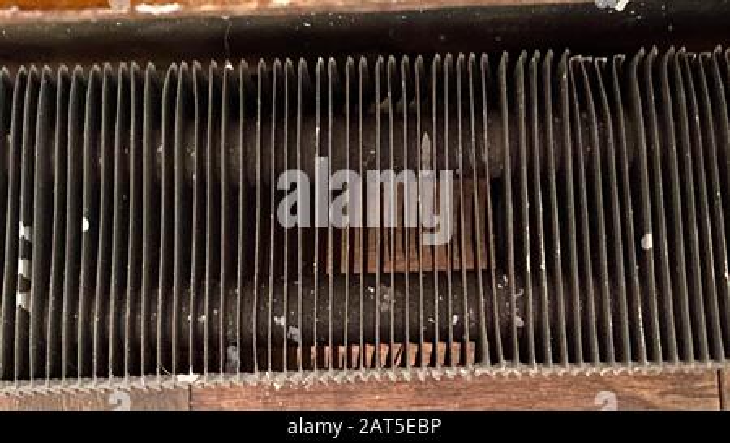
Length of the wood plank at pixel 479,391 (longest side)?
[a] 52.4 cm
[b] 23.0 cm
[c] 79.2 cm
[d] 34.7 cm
b
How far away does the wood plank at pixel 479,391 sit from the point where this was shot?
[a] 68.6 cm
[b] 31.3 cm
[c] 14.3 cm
a
